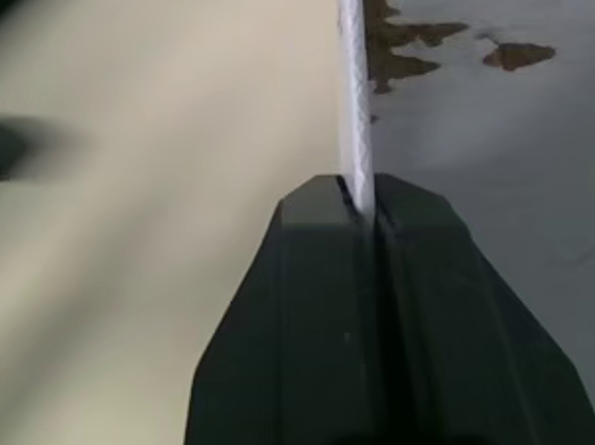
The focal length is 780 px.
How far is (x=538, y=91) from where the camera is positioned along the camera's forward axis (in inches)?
4.43

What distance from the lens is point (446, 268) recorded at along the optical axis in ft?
0.24

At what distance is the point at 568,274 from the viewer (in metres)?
0.11

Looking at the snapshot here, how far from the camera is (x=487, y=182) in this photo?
109 millimetres

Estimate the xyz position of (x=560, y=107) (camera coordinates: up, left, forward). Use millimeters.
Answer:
(17, -38, 113)

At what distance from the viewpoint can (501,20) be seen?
114mm

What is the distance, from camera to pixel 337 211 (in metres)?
0.08

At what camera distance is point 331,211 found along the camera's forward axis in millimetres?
84

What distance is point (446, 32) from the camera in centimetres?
11.4

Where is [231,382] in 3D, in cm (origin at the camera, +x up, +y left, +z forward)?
(-1.3, 0.5, 6.6)

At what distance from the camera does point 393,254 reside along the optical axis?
75mm
